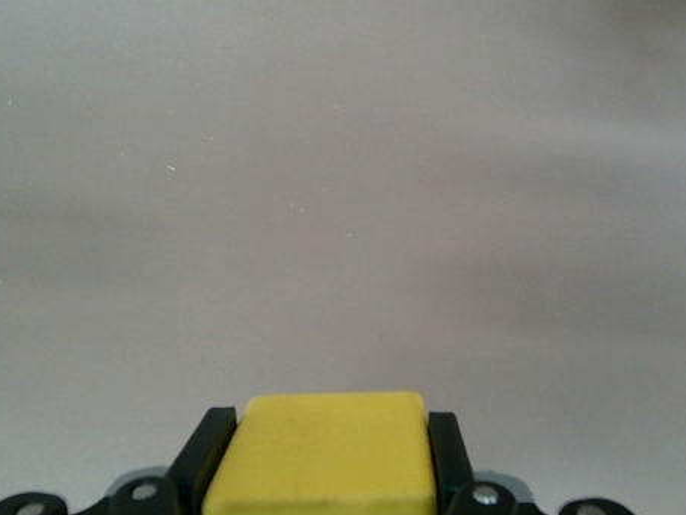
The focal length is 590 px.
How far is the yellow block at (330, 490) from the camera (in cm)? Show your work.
Actual size ≈ 4.8 cm
Edge pixels: (207, 490), (437, 490)
Size in the image = 437 - 207 = 230 px
Depth = focal length * actual size / size in the image = 590 * 4.8 / 230 = 12.3 cm
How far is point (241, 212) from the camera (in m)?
0.482
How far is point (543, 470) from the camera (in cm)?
57.4
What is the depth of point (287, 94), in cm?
45.2
